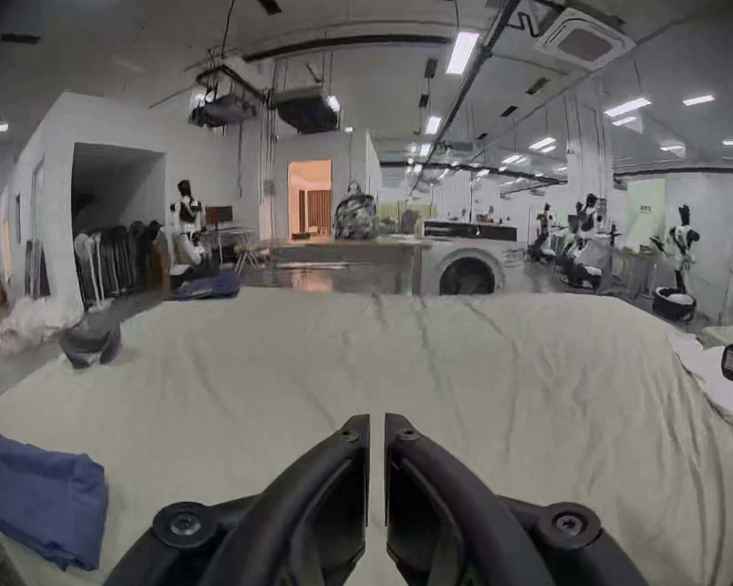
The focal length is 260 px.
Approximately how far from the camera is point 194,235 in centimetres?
318.4

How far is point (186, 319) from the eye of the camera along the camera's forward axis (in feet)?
2.157

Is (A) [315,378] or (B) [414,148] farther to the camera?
(B) [414,148]

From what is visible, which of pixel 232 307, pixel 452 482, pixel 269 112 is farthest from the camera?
pixel 269 112

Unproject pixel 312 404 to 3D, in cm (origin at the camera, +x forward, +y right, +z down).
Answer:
(37.7, -8.3, 17.0)

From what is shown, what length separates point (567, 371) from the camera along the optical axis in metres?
0.425

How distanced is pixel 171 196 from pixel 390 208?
5638mm

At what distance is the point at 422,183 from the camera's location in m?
7.380

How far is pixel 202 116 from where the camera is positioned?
411.0cm

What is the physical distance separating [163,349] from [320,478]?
0.617 meters

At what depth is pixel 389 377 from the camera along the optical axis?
454 mm

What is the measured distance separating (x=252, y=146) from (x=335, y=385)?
21.520 ft

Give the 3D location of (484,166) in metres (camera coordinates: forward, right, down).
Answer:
(7.063, 3.617, -3.916)

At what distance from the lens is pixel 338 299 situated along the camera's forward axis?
905 millimetres

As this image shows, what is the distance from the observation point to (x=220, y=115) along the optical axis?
430.7 cm

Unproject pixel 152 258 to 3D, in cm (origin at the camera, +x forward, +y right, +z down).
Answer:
(353.1, -363.2, -60.9)

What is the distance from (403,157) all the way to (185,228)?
21.291 feet

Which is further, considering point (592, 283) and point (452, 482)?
point (592, 283)

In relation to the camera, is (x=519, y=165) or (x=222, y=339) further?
(x=519, y=165)

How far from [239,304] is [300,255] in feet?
2.060

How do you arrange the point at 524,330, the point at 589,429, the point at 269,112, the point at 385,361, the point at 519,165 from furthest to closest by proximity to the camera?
the point at 519,165 > the point at 269,112 > the point at 524,330 > the point at 385,361 > the point at 589,429

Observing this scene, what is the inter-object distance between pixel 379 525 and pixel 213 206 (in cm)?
609.4

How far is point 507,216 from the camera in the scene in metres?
6.972
